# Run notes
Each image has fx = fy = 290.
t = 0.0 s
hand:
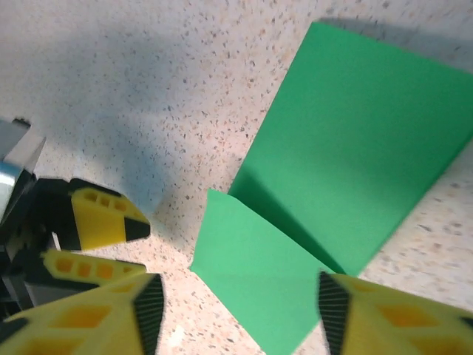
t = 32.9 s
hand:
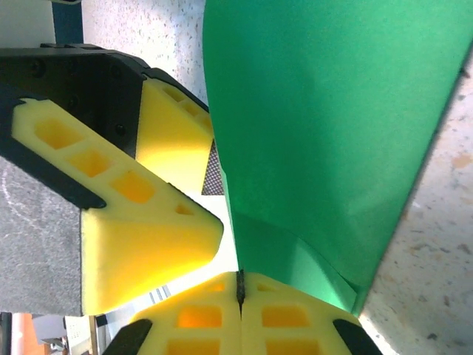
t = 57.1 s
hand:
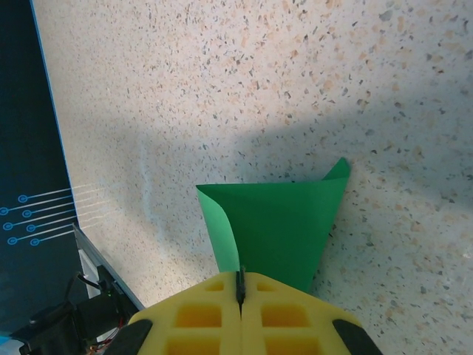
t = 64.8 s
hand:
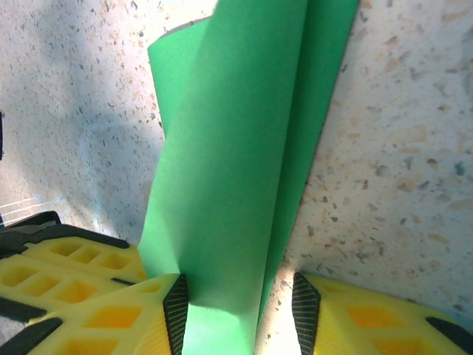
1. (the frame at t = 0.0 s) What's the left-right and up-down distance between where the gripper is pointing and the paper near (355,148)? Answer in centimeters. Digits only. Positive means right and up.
(+6.0, +2.1)
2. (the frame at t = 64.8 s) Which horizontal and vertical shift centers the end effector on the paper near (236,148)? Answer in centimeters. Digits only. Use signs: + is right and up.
(-0.2, +4.7)
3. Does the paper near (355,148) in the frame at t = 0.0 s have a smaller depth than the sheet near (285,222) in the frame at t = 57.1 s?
No
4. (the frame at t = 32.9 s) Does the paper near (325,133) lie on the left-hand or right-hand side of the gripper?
right
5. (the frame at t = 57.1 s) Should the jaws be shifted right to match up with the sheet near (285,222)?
Yes
